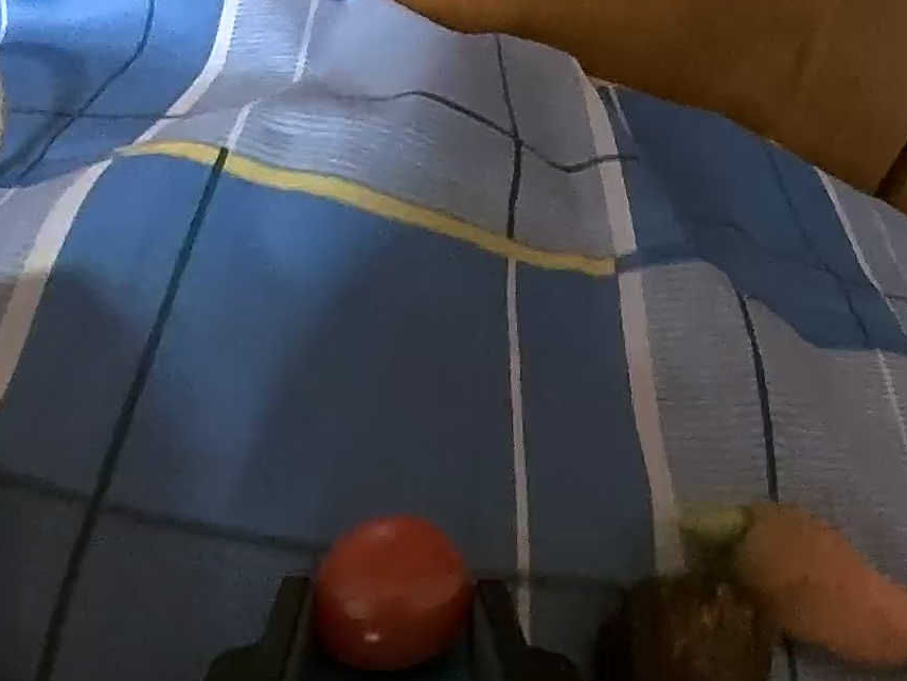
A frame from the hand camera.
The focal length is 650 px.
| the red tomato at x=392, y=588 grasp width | 1.1 inches |
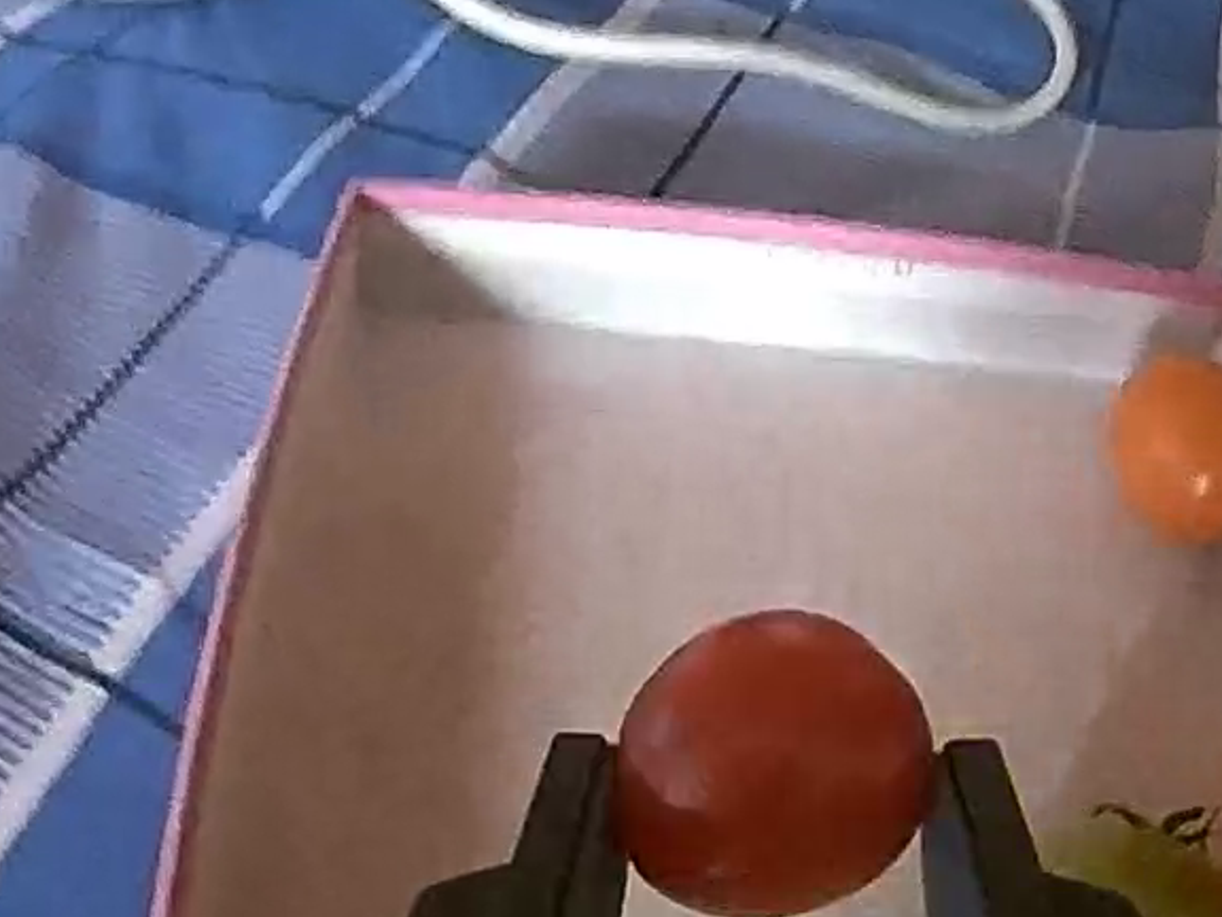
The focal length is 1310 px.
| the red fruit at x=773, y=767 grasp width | 1.1 inches |
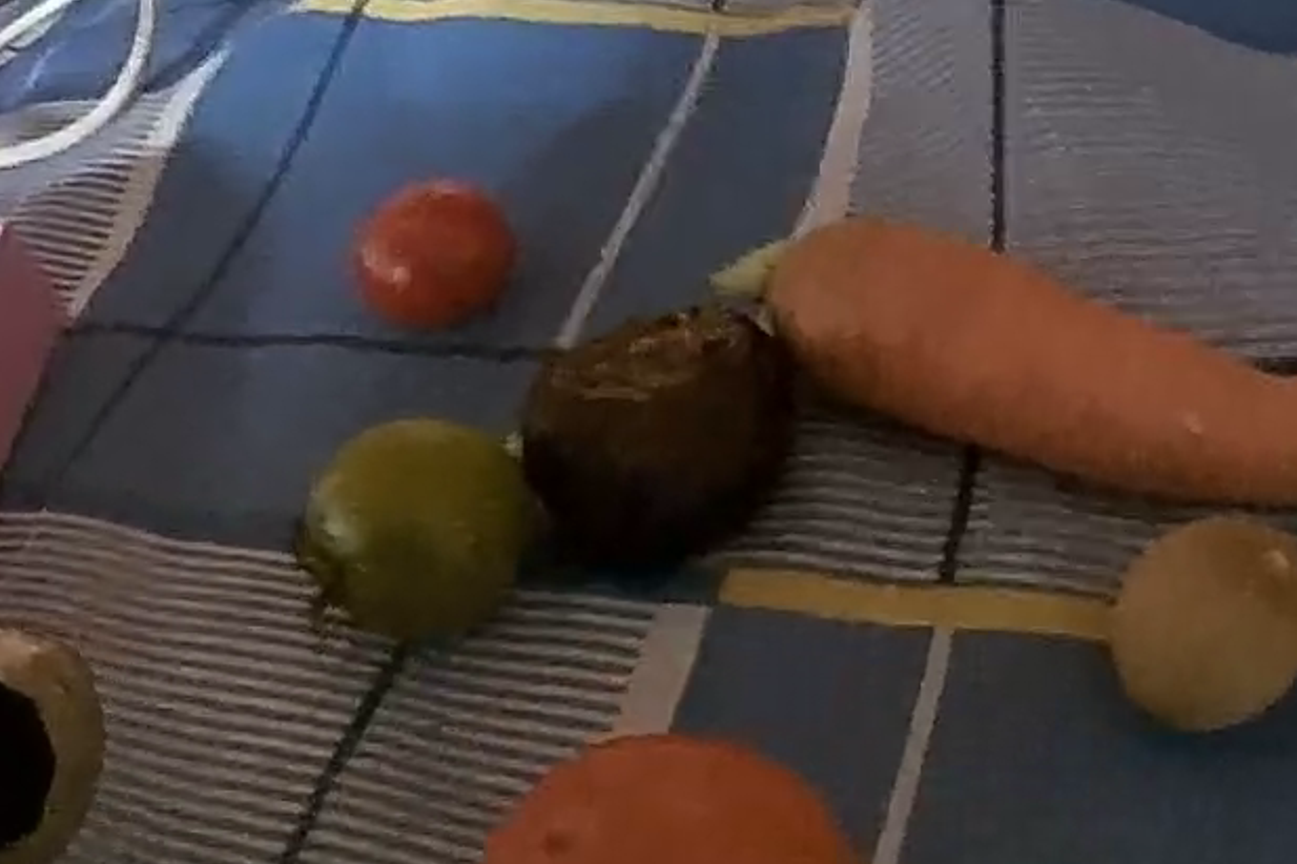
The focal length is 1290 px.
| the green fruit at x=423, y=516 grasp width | 1.3 inches |
